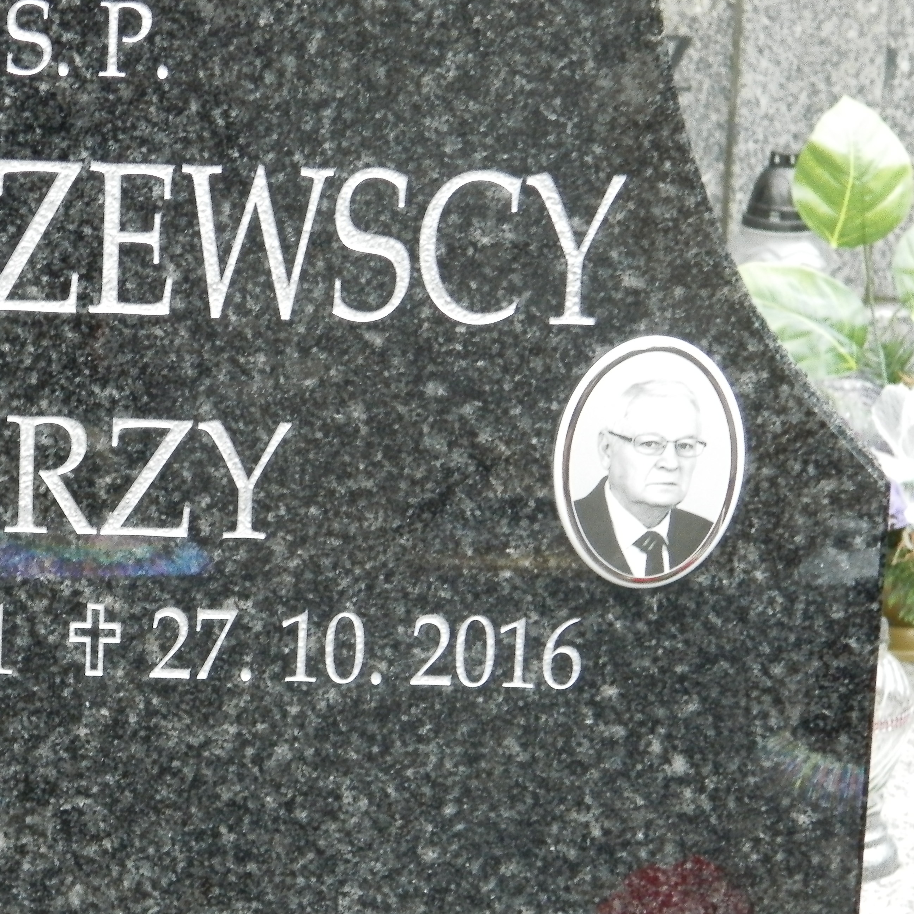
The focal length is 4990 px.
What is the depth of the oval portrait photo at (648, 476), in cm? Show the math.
Edge pixels: (648, 335), (648, 588)
Real size ~ 14.5 cm
Size in the image = 588 - 335 = 253 px
Distance from the camera = focal length * real size / size in the image = 4990 * 14.5 / 253 = 286.0 cm
